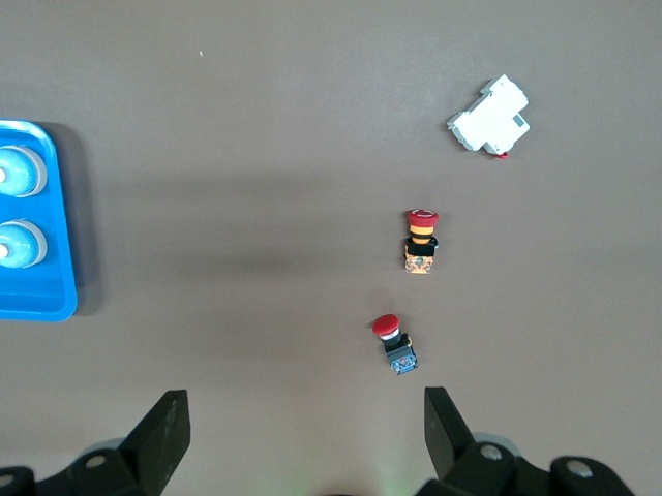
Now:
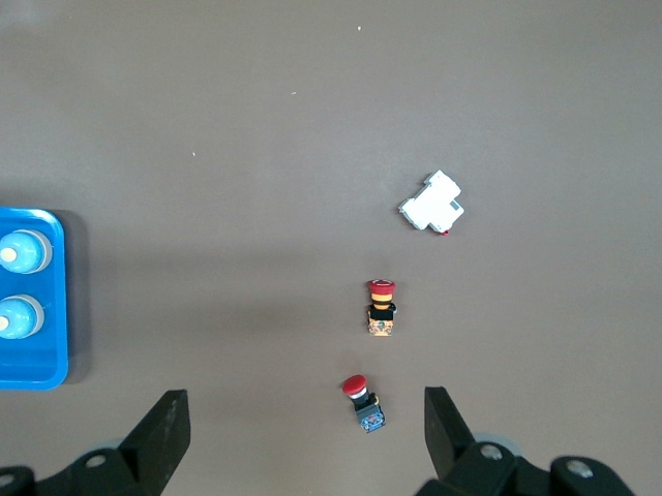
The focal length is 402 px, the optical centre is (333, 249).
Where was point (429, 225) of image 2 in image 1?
[484, 146]
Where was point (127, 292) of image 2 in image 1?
[134, 220]
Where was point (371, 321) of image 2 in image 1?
[408, 257]
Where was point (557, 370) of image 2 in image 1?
[614, 316]
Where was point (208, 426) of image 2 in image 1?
[228, 362]
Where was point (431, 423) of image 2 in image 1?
on the gripper
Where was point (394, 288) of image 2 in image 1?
[437, 220]
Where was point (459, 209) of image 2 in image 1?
[524, 125]
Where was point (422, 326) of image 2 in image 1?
[465, 263]
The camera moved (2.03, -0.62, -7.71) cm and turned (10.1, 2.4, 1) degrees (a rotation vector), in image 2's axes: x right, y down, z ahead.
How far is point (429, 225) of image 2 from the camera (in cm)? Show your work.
In image 1: (484, 146)
Lens distortion: small
Without the rotation = (484, 146) rotated by (-10.1, -2.4, -1) degrees = (460, 218)
Disparity in x = 460 - 429 = 31 px
Pixels from centre = 460 - 333 = 127 px
Depth = (focal length * move right - pixels from centre * move ahead) / disparity = (402 * 2.03 - 127 * (-7.71)) / 31 = (816.06 - (-979.17)) / 31 = 1795.23 / 31 = 57.9 cm
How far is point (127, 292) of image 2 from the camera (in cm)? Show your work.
In image 1: (134, 220)
Lens distortion: small
Without the rotation = (134, 220) rotated by (-10.1, -2.4, -1) degrees = (112, 295)
Disparity in x = 112 - 127 = -15 px
Pixels from centre = 112 - 333 = -221 px
Depth = (focal length * move right - pixels from centre * move ahead) / disparity = (402 * 2.03 - (-221) * (-7.71)) / (-15) = (816.06 - 1703.91) / (-15) = -887.85 / (-15) = 59.2 cm
